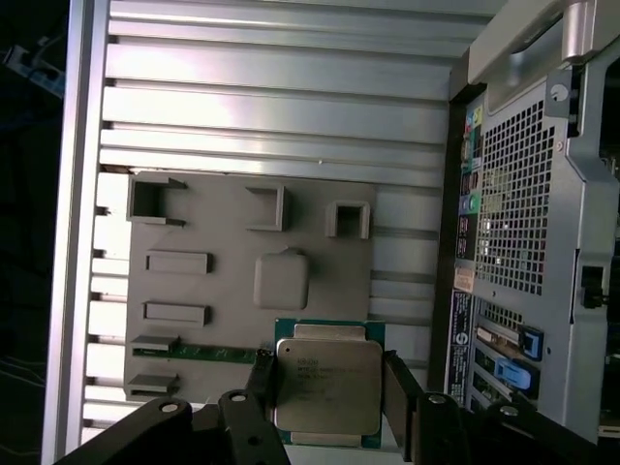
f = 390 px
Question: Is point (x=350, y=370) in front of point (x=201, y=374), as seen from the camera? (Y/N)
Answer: Y

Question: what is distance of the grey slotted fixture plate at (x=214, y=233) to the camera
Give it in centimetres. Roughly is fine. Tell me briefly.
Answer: Roughly 34 centimeters.

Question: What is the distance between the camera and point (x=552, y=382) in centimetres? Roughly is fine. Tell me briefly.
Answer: The camera is 19 centimeters from point (x=552, y=382).

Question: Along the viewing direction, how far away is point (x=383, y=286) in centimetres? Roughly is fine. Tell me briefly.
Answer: It's about 35 centimeters away.

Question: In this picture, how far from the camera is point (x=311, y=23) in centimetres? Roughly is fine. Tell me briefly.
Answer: 35 centimeters.

